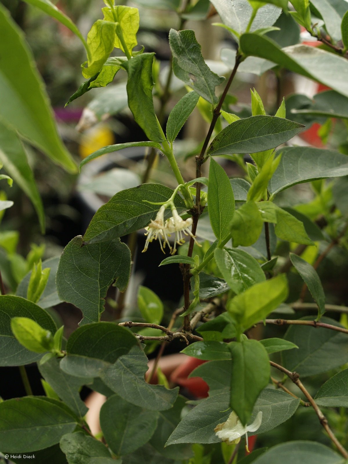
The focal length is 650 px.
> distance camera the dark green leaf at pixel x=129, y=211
Around 297 millimeters.
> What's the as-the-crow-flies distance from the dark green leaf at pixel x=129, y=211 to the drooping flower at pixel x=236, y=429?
Approximately 108 millimeters.
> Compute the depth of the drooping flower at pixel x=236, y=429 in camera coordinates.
Estimated at 285 millimeters.
